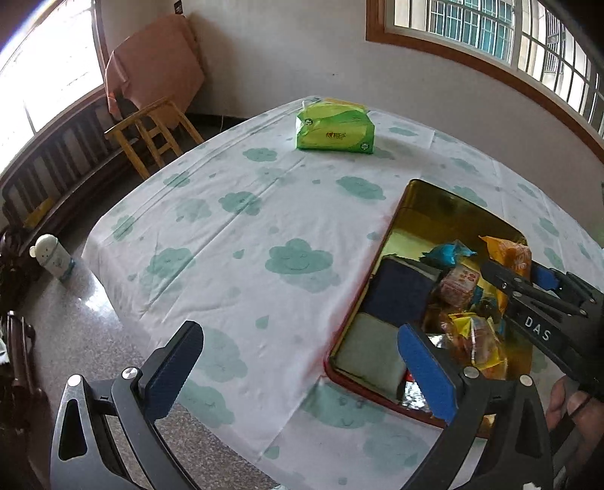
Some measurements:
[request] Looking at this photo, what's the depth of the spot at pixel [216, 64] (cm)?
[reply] 138.2 centimeters
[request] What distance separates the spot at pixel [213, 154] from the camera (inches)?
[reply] 15.4 inches
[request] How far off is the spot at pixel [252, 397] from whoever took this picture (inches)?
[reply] 6.4 inches
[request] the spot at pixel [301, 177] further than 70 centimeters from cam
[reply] no
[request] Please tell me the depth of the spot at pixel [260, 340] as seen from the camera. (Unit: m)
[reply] 0.193 meters
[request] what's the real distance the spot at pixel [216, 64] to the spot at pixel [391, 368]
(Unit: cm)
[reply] 226.0 centimeters
